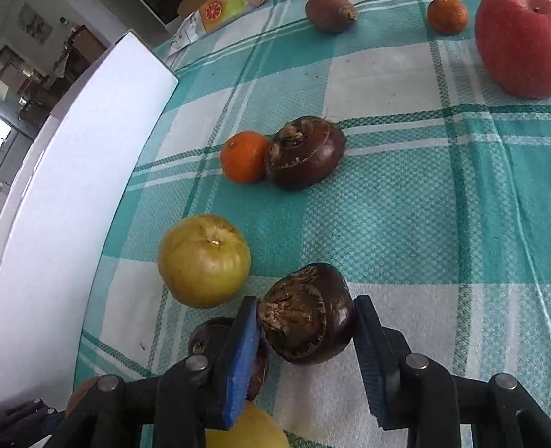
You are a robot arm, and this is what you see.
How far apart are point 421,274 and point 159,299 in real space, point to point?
16.6 cm

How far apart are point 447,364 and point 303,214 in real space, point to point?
10.4 cm

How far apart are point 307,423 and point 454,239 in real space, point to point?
10.6 cm

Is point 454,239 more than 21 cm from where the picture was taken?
No

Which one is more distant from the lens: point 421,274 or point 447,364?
Point 421,274

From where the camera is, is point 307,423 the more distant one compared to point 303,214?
No

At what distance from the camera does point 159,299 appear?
19.6 cm

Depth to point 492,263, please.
10.3 cm

